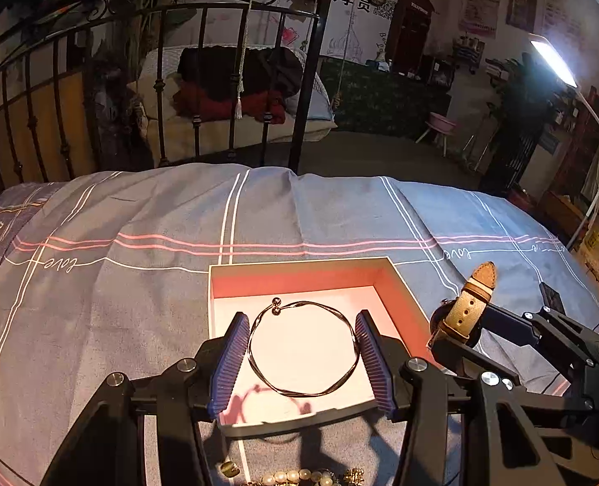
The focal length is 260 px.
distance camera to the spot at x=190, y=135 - 108.2 cm
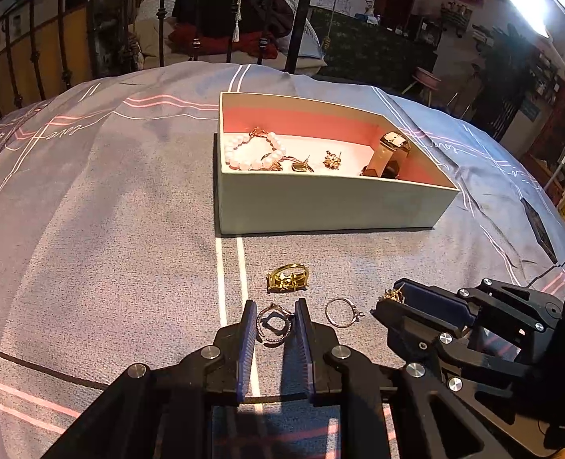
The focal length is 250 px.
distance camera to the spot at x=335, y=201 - 15.6 cm
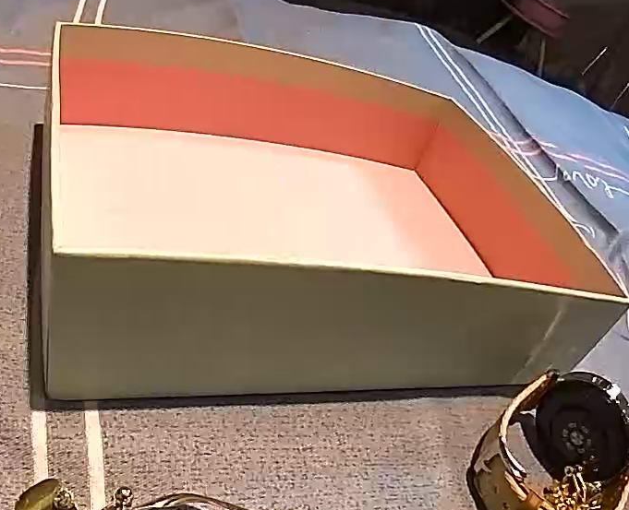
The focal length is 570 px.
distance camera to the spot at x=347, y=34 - 45.5 cm
